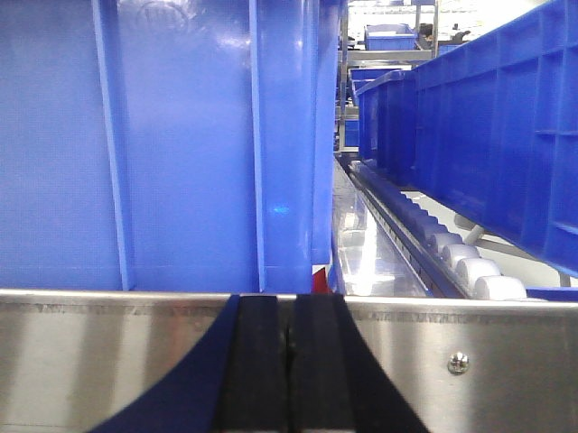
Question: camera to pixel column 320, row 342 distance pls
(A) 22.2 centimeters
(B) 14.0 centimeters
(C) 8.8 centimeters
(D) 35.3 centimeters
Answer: (C) 8.8 centimeters

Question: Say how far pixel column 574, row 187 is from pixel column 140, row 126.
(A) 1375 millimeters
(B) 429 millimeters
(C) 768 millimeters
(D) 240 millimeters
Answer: (D) 240 millimeters

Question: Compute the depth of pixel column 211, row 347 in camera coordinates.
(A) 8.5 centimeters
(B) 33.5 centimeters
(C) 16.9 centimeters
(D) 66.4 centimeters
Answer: (A) 8.5 centimeters

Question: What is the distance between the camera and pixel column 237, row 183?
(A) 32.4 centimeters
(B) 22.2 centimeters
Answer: (B) 22.2 centimeters

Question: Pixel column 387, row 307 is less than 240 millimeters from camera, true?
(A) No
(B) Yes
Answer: (B) Yes

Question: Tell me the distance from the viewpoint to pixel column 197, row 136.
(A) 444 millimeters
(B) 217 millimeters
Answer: (B) 217 millimeters

